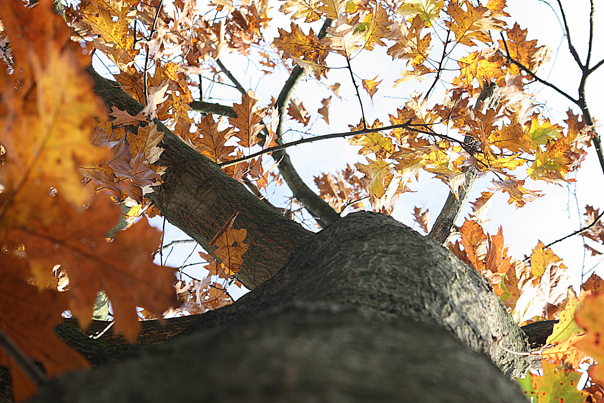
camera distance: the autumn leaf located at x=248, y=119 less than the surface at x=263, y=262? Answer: no
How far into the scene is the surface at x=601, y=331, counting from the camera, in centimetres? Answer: roughly 46.8 centimetres
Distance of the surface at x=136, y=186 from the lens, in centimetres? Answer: roughly 89.7 centimetres
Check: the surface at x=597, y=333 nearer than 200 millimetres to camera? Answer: no
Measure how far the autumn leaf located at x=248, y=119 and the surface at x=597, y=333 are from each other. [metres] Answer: roughly 0.932 metres
